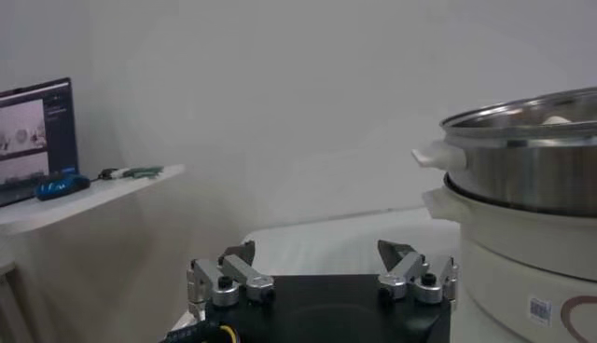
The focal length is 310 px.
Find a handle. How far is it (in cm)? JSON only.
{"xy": [440, 155], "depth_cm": 31.9}
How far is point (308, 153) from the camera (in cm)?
72.7
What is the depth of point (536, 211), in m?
0.25
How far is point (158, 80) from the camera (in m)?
0.74
